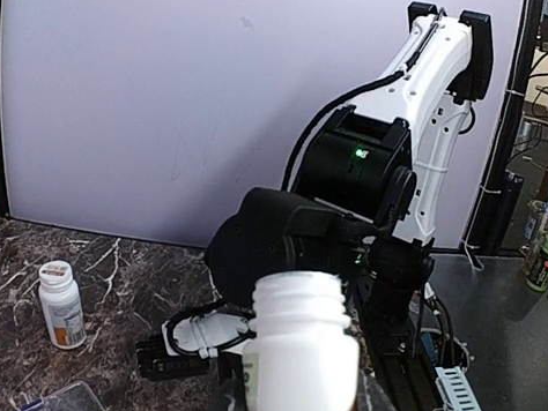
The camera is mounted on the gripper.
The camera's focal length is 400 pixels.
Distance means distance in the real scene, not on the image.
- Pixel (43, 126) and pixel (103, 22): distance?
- 0.238 m
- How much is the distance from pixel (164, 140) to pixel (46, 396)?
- 0.473 m
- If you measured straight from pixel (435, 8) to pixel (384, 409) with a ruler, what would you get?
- 0.421 m
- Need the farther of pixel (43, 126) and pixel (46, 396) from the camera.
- pixel (43, 126)
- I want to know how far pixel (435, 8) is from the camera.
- 0.371 m
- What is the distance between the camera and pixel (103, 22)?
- 0.603 m
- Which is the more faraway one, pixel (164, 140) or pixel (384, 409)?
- pixel (164, 140)
